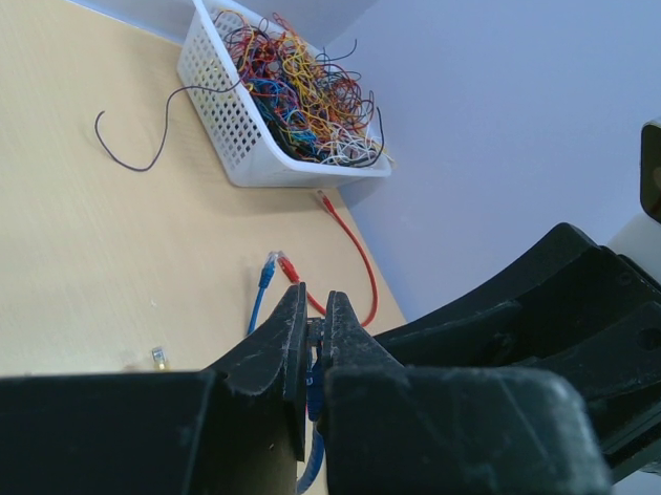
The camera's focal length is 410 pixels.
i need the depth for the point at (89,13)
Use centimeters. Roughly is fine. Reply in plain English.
Along the camera's viewing axis, the point at (89,13) is 49 cm out.
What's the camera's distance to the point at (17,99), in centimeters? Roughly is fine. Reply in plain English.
The point at (17,99) is at a depth of 36 cm.
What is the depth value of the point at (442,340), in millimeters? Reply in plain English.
Looking through the camera, the point at (442,340) is about 164 mm away.
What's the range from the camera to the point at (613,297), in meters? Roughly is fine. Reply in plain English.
The range from the camera to the point at (613,297) is 0.15 m.
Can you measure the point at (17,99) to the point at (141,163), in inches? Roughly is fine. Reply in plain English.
In the real scene, the point at (17,99) and the point at (141,163) are separated by 4 in, point to point.
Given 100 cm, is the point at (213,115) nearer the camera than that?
Yes.
